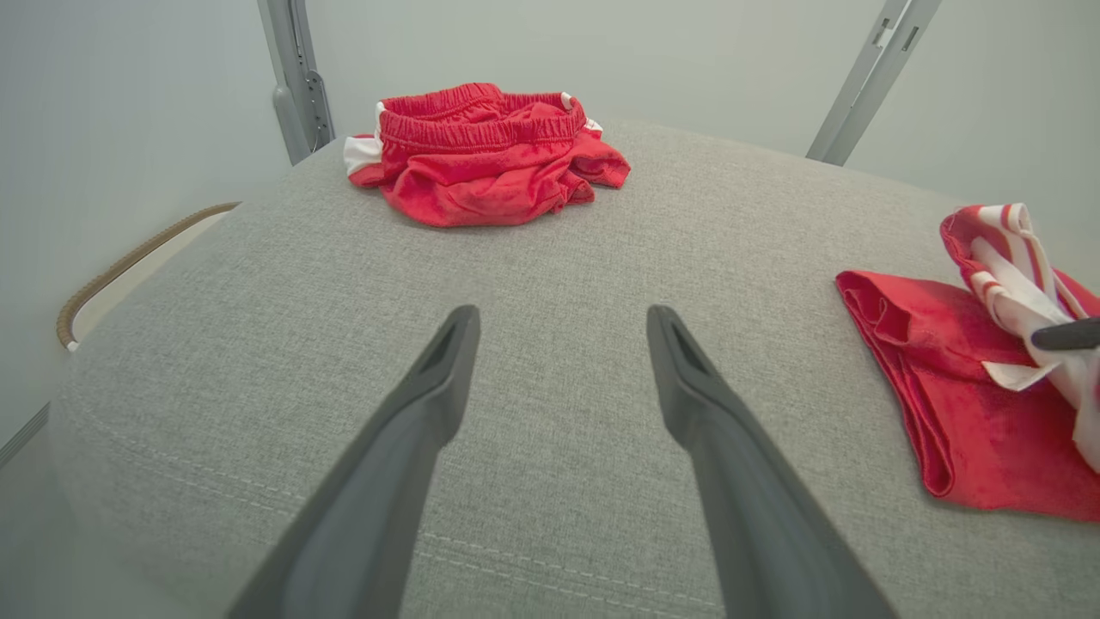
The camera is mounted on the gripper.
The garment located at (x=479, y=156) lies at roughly 28 cm from the camera.
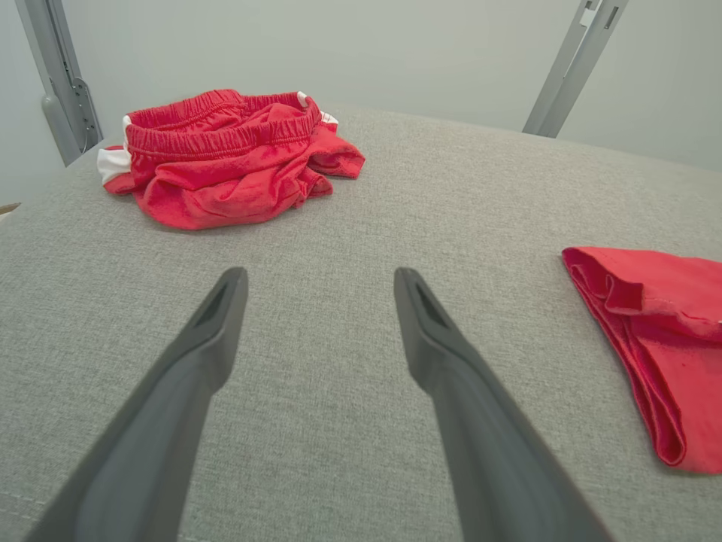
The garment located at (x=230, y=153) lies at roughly 26 cm from the camera.
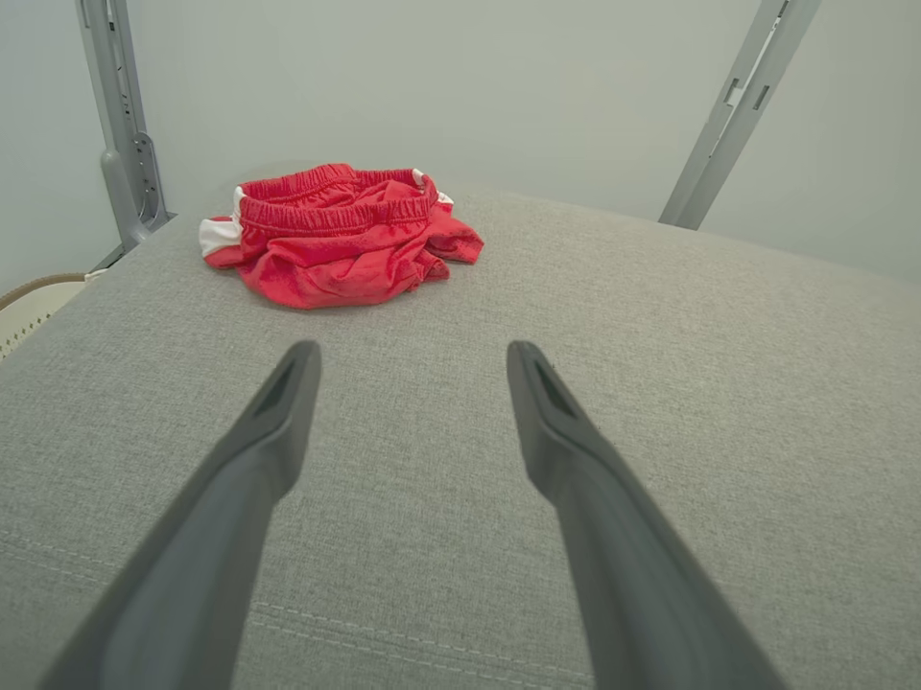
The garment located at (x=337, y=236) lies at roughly 32 cm from the camera.
